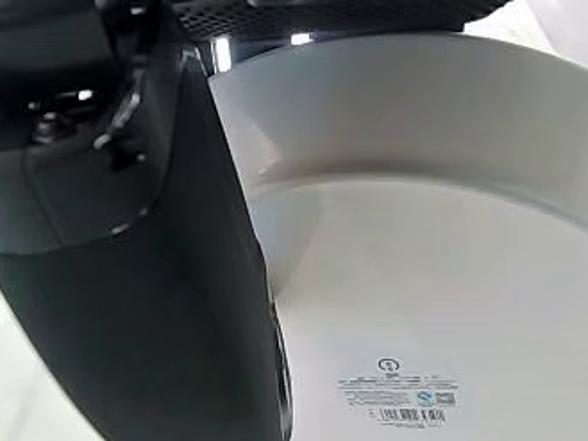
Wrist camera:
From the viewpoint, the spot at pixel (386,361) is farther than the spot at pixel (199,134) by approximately 7.5cm.
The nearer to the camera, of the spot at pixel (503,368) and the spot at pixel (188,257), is the spot at pixel (188,257).
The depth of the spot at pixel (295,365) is 14.4cm.
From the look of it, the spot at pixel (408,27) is 9.8cm from the camera.
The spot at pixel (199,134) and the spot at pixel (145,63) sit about 1.1cm from each other.
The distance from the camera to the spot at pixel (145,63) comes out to 5.7cm.
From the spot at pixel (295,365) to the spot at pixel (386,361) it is 2.3cm.
